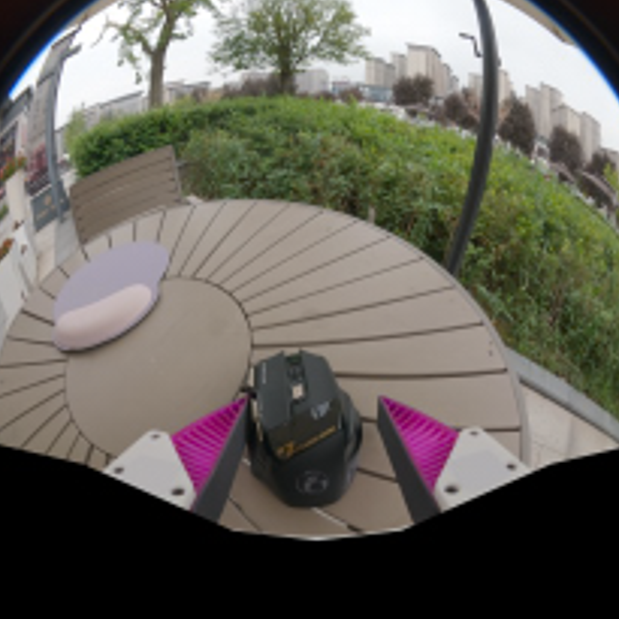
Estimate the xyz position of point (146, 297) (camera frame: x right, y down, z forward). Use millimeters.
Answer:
(-204, -14, 285)

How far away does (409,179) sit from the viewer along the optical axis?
1.32 m

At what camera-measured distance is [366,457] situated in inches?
7.00

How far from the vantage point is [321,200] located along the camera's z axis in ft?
5.81

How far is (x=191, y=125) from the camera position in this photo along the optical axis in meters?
2.62

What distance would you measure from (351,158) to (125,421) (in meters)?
1.89

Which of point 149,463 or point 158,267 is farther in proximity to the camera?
point 158,267

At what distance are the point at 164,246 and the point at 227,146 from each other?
222.0 cm

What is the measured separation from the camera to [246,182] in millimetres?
2133

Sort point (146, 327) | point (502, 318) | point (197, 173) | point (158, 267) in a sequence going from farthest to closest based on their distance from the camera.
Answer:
point (197, 173) → point (502, 318) → point (158, 267) → point (146, 327)

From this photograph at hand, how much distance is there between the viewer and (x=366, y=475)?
6.57 inches

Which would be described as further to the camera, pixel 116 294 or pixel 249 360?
pixel 116 294

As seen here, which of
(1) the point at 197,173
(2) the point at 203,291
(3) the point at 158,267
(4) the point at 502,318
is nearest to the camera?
(2) the point at 203,291

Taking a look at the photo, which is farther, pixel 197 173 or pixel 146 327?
pixel 197 173

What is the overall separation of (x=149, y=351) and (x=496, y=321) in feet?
5.24

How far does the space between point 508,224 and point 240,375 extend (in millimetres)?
1543

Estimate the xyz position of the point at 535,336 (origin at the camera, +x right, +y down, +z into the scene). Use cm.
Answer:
(133.9, 17.7, 112.0)

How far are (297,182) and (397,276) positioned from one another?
179.1 centimetres

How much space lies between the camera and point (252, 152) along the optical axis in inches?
82.13

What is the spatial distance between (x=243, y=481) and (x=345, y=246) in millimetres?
344

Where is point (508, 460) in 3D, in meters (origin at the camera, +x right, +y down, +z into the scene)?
(0.076, 0.060, 0.065)

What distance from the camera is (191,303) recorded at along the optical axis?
0.30 m

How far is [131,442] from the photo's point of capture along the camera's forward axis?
167 mm
